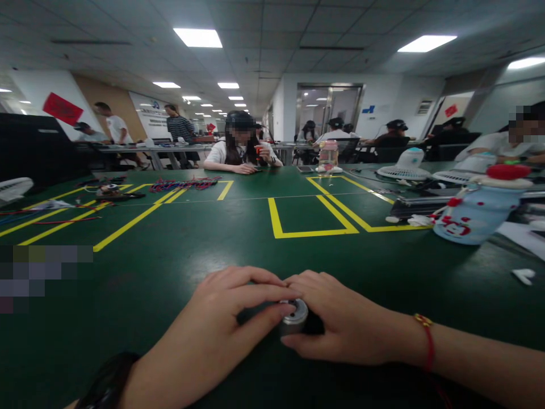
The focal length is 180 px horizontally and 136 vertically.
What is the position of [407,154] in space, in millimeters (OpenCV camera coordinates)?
(620, -305, 793)

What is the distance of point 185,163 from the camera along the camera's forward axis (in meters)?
3.935

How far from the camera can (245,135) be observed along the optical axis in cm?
126.4

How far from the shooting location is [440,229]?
1.186 feet

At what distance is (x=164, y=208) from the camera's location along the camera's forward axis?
560 mm

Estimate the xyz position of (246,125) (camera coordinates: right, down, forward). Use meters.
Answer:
(-0.157, -0.643, 1.061)

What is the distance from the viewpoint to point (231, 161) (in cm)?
117.6

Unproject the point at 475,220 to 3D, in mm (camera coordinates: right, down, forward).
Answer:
(366, 38, 309)

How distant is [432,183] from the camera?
646mm

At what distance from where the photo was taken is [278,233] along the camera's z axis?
1.292 ft

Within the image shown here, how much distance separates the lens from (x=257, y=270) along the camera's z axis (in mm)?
186

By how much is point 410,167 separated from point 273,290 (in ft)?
3.072

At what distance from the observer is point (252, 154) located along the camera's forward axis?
4.039 ft
